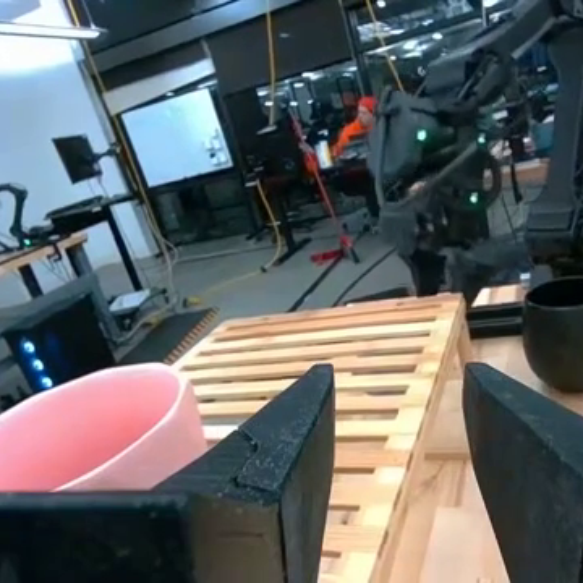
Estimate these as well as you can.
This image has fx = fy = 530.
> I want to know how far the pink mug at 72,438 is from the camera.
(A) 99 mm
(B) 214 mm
B
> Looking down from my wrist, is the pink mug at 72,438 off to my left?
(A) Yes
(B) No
A
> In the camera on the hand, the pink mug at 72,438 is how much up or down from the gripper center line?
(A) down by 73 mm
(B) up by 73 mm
A
